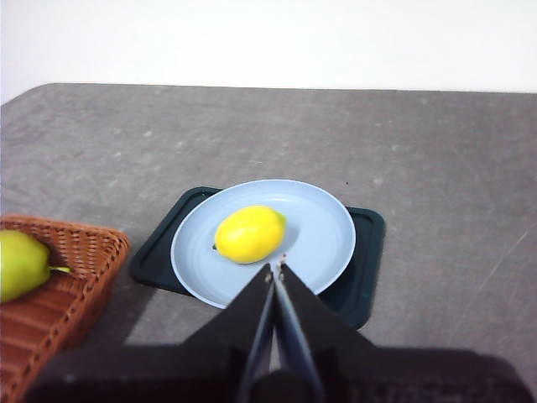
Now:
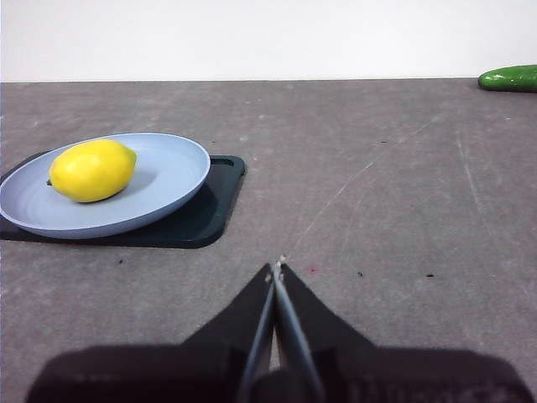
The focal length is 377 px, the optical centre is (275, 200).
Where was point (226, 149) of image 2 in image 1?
[360, 195]
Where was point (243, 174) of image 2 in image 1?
[383, 235]
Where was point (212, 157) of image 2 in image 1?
[351, 211]
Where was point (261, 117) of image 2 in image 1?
[394, 148]
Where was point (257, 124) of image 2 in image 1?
[390, 160]
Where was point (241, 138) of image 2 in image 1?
[375, 180]
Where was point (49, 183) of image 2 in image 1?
[213, 247]
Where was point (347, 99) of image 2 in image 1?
[493, 125]
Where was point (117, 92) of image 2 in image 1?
[246, 104]
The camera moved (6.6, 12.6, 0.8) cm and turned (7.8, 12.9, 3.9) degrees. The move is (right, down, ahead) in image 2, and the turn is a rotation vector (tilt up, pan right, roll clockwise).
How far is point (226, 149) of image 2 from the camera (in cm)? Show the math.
Match in image 1: (360, 195)
Lens distortion: small
Without the rotation = (360, 195) rotated by (-7.8, -12.9, -3.9) degrees = (275, 243)
Disparity in y = 243 − 149 = 94 px
Pixels from centre = 243 − 200 = 43 px
Depth = (focal length × move down − pixels from centre × move ahead) / disparity = (377 × 12.6 − 43 × 0.8) / 94 = (4750.2 − 34.4) / 94 = 4715.8 / 94 = 50.2 cm
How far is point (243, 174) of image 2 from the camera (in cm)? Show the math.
Match in image 1: (383, 235)
Lens distortion: small
Without the rotation = (383, 235) rotated by (-7.8, -12.9, -3.9) degrees = (300, 281)
Disparity in y = 281 − 174 = 107 px
Pixels from centre = 281 − 200 = 81 px
Depth = (focal length × move down − pixels from centre × move ahead) / disparity = (377 × 12.6 − 81 × 0.8) / 107 = (4750.2 − 64.8) / 107 = 4685.4 / 107 = 43.8 cm
